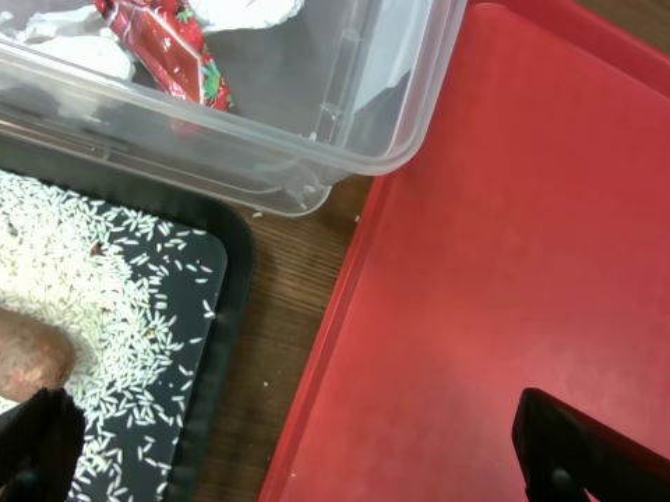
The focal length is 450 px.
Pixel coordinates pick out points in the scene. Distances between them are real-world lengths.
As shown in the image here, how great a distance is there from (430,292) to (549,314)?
0.269 feet

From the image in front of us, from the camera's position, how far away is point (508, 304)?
0.283 m

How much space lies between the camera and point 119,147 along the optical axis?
0.216 metres

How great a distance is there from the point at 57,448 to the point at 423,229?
0.221 metres

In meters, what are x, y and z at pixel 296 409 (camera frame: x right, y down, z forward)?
(-0.020, 0.081, 0.229)

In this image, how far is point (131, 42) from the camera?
20.4cm

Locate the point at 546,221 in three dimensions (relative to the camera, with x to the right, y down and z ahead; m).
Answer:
(0.132, -0.019, 0.296)

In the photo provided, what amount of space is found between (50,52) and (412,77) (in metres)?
0.159

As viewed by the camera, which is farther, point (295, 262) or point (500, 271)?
point (500, 271)

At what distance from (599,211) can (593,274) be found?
1.64 inches

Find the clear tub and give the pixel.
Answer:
[311, 155]

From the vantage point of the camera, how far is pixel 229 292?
22.8 centimetres

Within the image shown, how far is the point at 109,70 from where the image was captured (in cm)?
19.9

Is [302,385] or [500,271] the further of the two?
[500,271]

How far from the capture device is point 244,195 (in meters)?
0.239

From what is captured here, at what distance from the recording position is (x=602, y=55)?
31.8cm

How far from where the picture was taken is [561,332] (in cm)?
29.3

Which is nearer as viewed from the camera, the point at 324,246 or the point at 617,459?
the point at 617,459

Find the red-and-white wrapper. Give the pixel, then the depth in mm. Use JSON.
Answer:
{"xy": [169, 55], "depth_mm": 208}
